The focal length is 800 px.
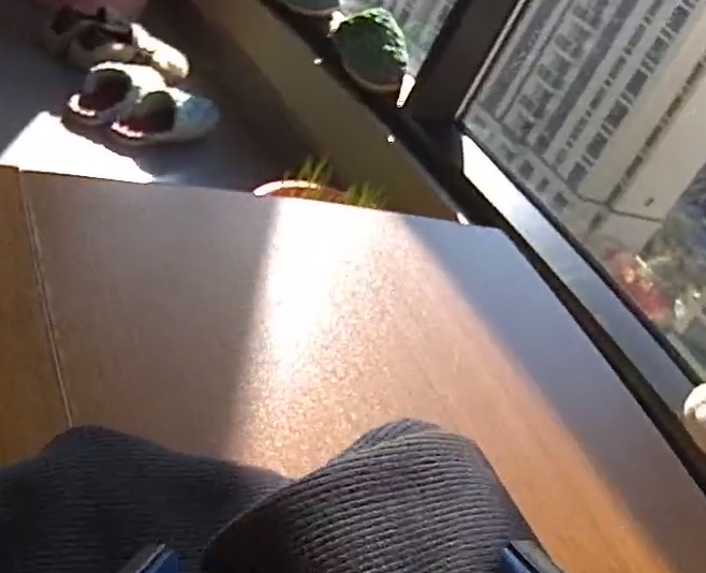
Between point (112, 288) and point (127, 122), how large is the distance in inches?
48.80

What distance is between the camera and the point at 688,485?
325 millimetres

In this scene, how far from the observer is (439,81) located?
139.3 cm

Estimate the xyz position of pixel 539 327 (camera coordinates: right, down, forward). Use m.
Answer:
(0.088, 0.019, 0.373)

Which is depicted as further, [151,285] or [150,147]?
[150,147]

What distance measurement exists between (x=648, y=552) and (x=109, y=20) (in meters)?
1.577

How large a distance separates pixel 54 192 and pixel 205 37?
5.417ft

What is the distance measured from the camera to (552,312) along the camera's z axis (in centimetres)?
39.3

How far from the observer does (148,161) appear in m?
1.387

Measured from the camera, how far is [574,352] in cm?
37.1

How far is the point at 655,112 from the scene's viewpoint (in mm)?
1159

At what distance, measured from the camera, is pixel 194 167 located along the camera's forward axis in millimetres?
1429

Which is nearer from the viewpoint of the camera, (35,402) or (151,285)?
(35,402)

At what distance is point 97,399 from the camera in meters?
0.224

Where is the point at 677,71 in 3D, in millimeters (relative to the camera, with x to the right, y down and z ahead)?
(490, -335, 1125)

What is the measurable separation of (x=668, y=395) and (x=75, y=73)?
1.248 m

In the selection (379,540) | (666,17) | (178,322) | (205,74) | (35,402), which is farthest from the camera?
(205,74)

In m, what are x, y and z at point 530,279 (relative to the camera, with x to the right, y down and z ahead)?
(0.092, -0.004, 0.410)

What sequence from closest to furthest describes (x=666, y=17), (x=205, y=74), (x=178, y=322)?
1. (x=178, y=322)
2. (x=666, y=17)
3. (x=205, y=74)

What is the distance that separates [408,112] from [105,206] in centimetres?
119.1

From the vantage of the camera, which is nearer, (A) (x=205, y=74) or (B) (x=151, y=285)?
(B) (x=151, y=285)

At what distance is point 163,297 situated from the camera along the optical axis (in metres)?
0.271

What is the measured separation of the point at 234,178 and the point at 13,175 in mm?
1178
